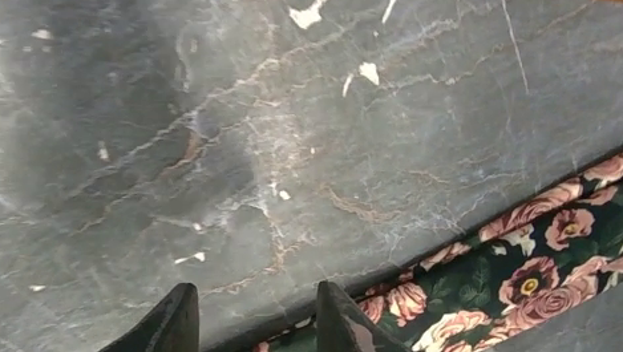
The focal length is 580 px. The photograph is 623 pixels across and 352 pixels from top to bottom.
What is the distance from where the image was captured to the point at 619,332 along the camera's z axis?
0.864 feet

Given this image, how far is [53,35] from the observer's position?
130mm

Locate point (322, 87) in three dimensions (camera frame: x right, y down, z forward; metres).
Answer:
(0.002, -0.024, 0.160)

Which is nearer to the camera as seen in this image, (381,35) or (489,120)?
(381,35)

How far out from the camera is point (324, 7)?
5.94 inches

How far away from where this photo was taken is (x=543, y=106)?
7.48 inches

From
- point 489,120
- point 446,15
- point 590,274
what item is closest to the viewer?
point 446,15

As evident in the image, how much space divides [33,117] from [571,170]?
173mm

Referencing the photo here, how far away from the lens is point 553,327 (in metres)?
0.245

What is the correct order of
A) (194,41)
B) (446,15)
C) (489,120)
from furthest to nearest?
(489,120)
(446,15)
(194,41)

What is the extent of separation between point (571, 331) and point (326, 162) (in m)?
0.151

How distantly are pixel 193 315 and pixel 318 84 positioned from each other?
72mm

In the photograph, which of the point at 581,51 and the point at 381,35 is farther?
the point at 581,51

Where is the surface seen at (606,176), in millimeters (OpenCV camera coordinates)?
(101, 0, 206)

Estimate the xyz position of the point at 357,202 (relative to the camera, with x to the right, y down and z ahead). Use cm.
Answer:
(1.4, 0.9, 18.1)

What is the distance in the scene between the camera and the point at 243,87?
0.152 meters

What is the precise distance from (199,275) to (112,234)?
0.031 metres

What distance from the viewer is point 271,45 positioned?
0.493 feet

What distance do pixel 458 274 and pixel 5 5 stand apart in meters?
0.154

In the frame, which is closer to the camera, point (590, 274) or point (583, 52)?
point (583, 52)

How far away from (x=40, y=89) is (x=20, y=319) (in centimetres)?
7.0

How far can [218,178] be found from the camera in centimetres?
16.1

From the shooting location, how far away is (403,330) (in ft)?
0.640
